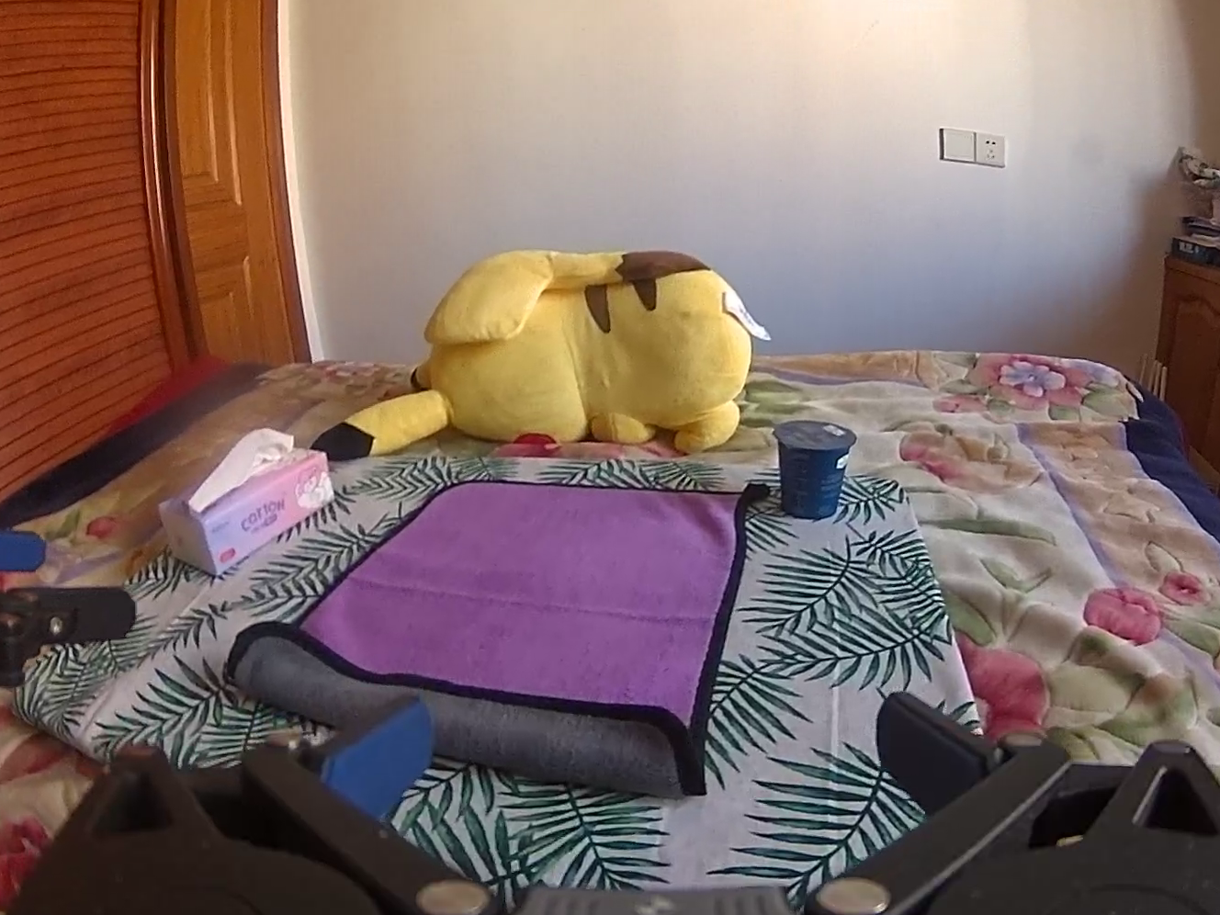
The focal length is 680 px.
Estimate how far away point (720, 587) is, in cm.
44.9
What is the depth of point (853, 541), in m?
0.51
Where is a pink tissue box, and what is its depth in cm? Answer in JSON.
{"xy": [263, 507], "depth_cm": 51.4}
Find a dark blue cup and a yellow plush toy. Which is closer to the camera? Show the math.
Dark blue cup: pixel (814, 449), depth ≈ 50.9 cm
Yellow plush toy: pixel (563, 345), depth ≈ 72.1 cm
Comparison: 50.9 < 72.1
Closer to the camera: dark blue cup
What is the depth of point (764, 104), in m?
1.36
